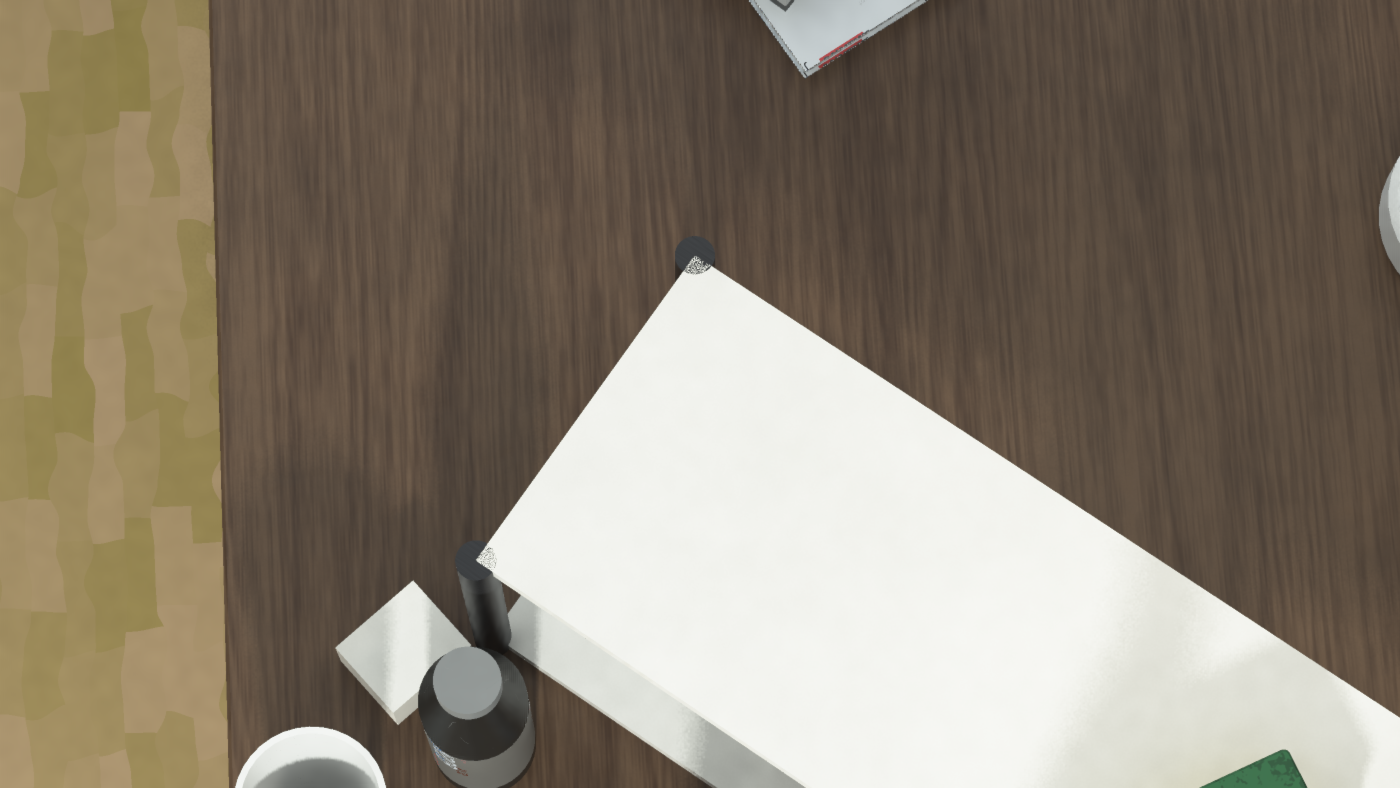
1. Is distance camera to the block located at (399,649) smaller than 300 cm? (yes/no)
Yes
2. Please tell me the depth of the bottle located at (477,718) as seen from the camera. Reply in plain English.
The camera is 172 cm from the bottle located at (477,718).
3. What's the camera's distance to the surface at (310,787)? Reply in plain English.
Around 183 cm.
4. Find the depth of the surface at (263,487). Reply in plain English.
188 cm from the camera.
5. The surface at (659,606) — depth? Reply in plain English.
I'd say 170 cm.
